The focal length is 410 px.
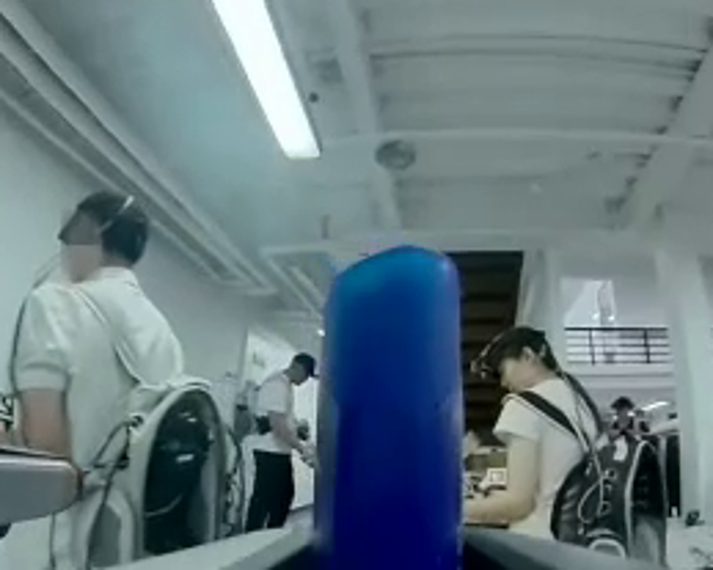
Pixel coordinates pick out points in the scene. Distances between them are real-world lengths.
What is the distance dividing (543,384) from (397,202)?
2.024 metres

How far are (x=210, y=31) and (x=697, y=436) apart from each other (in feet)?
11.599

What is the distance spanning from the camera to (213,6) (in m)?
1.338

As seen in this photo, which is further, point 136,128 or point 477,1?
point 136,128

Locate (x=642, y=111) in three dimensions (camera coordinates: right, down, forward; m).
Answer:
(1.540, -0.982, 1.910)

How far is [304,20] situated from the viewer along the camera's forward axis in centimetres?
175.6

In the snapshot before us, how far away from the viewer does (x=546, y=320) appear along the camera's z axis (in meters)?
2.856

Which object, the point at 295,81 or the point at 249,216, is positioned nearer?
the point at 295,81

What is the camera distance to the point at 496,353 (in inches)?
51.50

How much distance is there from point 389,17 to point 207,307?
281.5 cm

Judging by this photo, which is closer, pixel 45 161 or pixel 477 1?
pixel 477 1

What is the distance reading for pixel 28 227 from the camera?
2.020m

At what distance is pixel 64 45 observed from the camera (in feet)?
6.063

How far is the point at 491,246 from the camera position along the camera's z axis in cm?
292.7

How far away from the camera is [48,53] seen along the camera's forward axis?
1.467 m

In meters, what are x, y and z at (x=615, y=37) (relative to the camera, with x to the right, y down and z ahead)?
(1.161, -1.167, 1.574)

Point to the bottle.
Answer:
(389,436)

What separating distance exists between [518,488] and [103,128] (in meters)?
2.424
